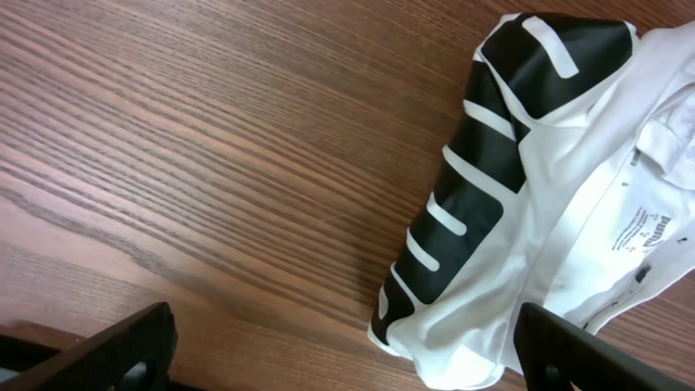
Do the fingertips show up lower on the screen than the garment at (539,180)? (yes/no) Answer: Yes.
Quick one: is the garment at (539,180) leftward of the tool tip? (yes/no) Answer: No.
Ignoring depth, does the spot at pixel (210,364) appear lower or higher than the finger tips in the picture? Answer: Lower.
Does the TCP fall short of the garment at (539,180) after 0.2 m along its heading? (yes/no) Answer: No.
